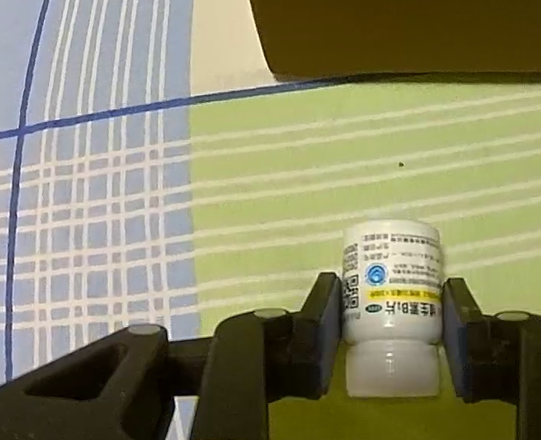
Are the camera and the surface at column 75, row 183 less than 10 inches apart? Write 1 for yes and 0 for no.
1

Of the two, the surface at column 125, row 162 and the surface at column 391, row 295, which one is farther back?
surface at column 125, row 162

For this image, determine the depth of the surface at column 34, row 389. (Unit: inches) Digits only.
3.3

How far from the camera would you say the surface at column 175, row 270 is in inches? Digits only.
7.3

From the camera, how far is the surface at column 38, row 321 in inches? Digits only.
7.4

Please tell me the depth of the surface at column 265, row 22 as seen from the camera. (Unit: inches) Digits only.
6.9

